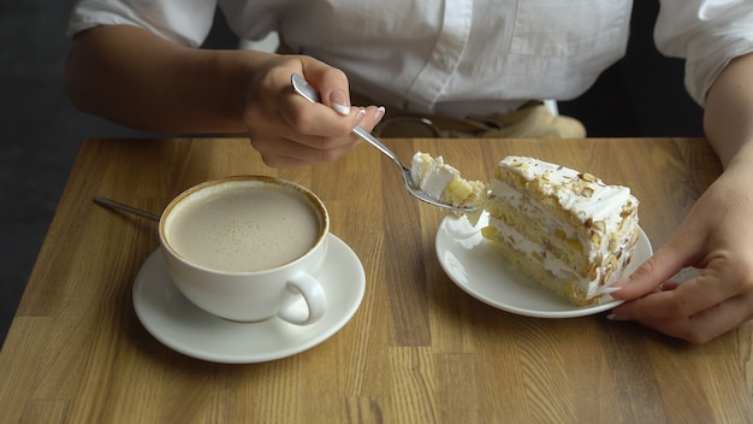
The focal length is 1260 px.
[request] how far apart the white saucer at pixel (x=244, y=336) and the slice of layered cake at pixel (x=562, y=227)
[reply] Estimated: 23.1 centimeters.
[request] the white saucer at pixel (x=244, y=336) further than 100 centimeters from cam
(Y/N)
[reply] N
[request] In this picture, how far from the camera is the slice of layered cake at pixel (x=562, y=227)?
[reply] Its depth is about 87.4 centimeters.
[request] What depth would a depth sensor at the camera report for the white coffee cup at pixel (x=248, y=248)?
[reply] It's roughly 83.4 centimeters from the lens.
[request] From the camera, how far is the surface at (x=337, y=217)?
[reply] About 95.6 centimeters.
[request] I'm checking: the surface at (x=239, y=322) further than 30 centimeters from the camera? (Y/N)
[reply] Y
